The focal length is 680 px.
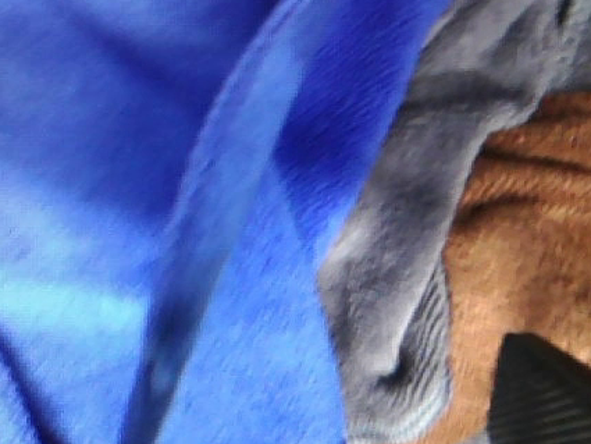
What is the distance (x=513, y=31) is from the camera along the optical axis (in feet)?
0.508

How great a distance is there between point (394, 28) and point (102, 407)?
12.0 centimetres

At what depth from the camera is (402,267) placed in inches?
6.50

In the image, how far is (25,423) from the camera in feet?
0.576

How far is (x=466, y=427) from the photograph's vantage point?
0.581ft

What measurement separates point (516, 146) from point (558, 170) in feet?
0.033

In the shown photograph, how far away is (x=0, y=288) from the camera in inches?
6.52

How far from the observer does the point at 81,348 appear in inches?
6.87

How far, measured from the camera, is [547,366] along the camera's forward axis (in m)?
0.108

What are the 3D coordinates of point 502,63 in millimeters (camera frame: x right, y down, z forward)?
(46, -35, 156)

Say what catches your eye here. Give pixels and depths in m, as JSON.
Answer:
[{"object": "grey cloth", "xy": [492, 57], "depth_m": 0.156}, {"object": "towel", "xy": [49, 112], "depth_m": 0.155}, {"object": "brown cloth", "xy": [576, 238], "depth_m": 0.159}]

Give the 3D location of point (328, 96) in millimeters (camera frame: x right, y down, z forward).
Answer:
(7, -26, 144)

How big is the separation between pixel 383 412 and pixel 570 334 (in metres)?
0.047

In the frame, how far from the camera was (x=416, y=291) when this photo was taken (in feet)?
0.540

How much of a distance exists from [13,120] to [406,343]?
107 millimetres
